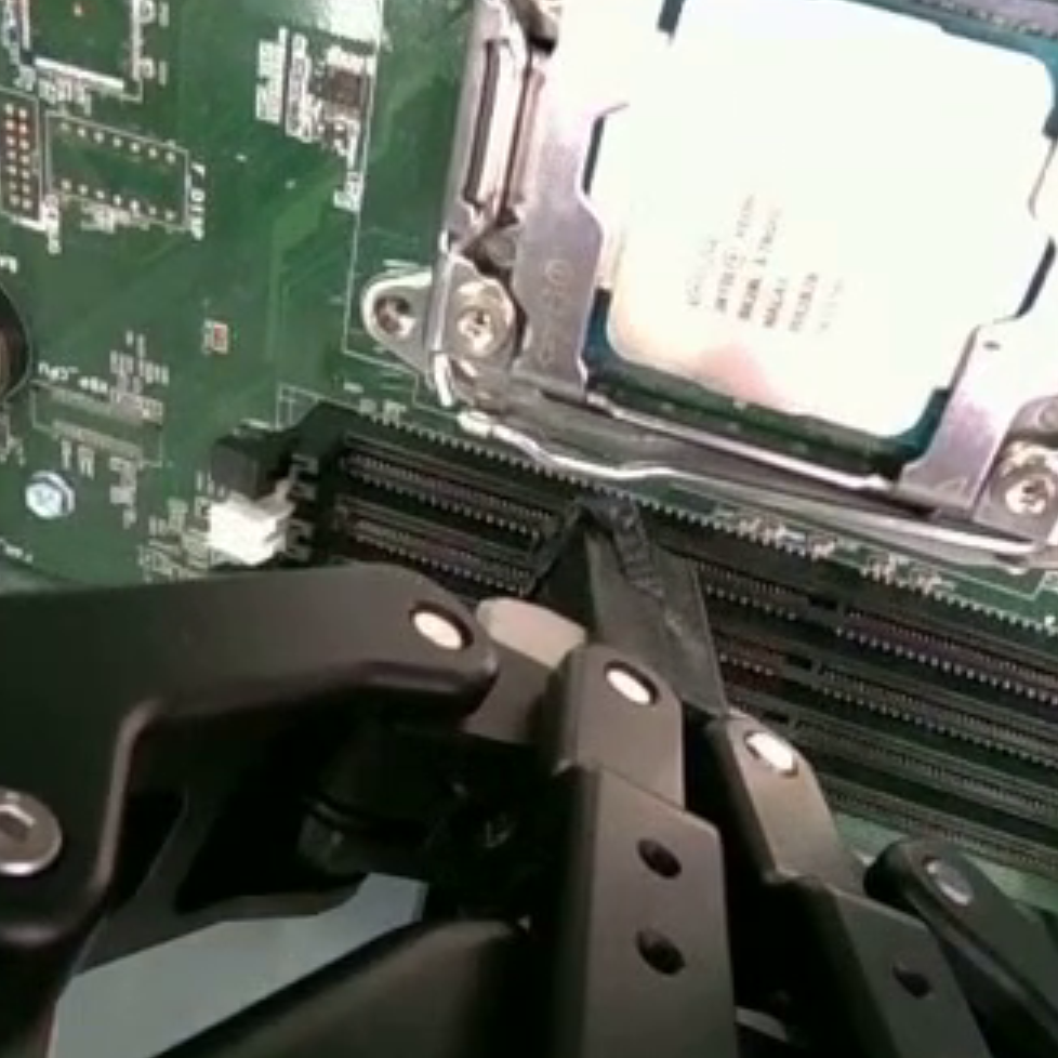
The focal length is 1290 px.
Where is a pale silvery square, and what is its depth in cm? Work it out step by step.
Position in the image: (868, 206)
Edge pixels: (603, 145), (1033, 268)
Span in the image = sqrt((1033 - 603)**2 + (268 - 145)**2) = 447 px
True span ~ 4.9 cm
Depth = focal length * true span / span in the image = 1290 * 4.9 / 447 = 14.1 cm
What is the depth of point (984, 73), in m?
0.13
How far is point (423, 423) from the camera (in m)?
0.18
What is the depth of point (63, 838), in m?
0.07
